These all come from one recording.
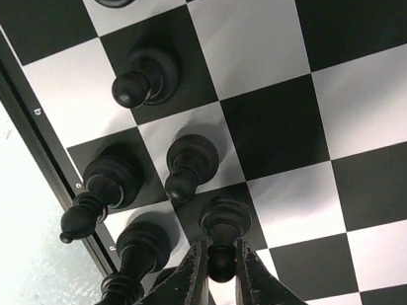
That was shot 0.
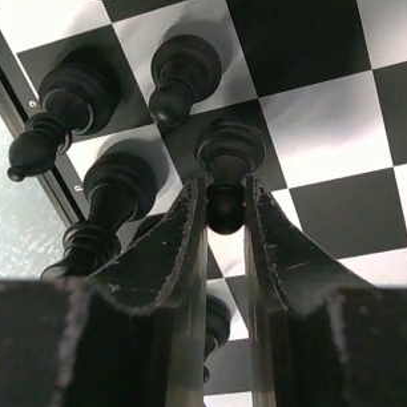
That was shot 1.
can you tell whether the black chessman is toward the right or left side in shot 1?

Left

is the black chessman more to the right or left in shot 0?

Left

